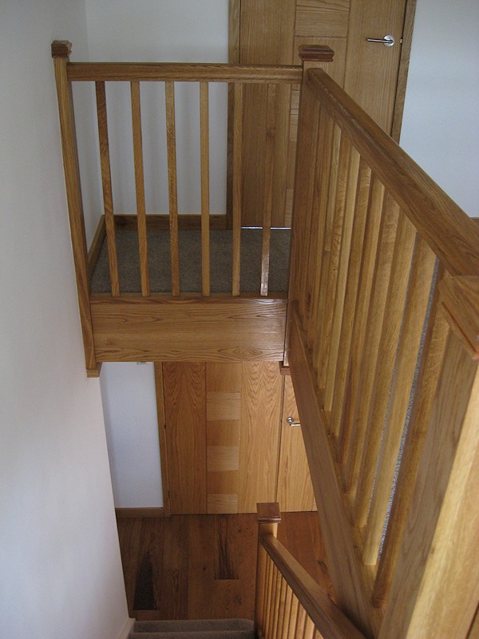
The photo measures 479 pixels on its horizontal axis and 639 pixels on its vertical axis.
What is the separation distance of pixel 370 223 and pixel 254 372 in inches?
111

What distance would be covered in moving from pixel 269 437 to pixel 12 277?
288cm

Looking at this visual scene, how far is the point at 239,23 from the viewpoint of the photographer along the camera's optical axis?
3.13 meters

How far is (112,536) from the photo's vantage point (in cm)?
310

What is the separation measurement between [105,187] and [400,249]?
1.59 meters

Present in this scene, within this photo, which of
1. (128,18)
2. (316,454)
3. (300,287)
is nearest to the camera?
(316,454)

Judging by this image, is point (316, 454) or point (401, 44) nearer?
point (316, 454)

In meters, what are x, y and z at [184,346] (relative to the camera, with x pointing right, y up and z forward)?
(-0.24, -0.12, 2.73)

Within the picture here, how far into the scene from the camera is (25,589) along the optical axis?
1.81 m

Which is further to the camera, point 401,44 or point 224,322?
point 401,44

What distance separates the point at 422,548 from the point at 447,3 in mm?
3092

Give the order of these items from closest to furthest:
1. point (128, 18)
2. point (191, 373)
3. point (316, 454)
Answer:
point (316, 454)
point (128, 18)
point (191, 373)

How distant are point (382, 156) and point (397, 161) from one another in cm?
6

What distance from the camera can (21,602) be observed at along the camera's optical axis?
5.80 ft

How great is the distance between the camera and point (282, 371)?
273 centimetres

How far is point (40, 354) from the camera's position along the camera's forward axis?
201 cm

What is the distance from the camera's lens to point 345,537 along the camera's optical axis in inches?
58.2

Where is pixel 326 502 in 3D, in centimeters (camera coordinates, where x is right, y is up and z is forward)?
(24, -51, 174)

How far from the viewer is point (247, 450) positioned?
14.4 ft

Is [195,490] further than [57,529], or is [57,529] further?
[195,490]

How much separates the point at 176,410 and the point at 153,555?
3.31ft

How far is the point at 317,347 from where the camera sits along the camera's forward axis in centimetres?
203

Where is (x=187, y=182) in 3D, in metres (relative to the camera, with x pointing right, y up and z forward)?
(-0.29, 0.76, 3.44)
